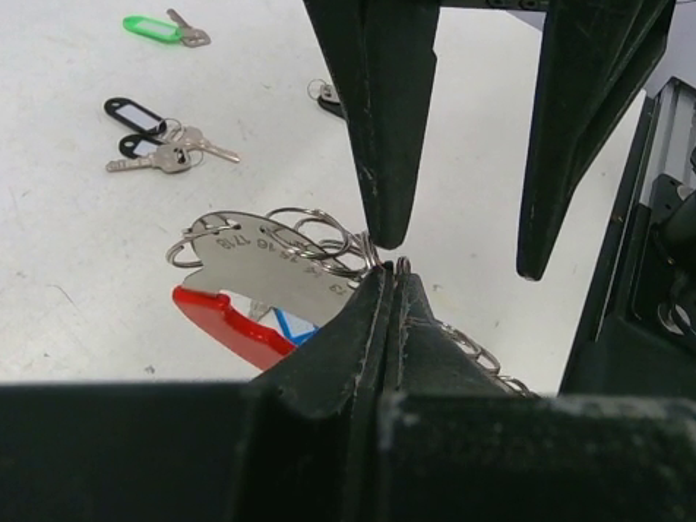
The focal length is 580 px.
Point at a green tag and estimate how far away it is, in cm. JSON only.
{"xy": [152, 28], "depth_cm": 47.4}
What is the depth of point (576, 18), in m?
0.110
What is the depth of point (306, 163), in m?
0.442
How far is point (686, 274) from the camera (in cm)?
48.8
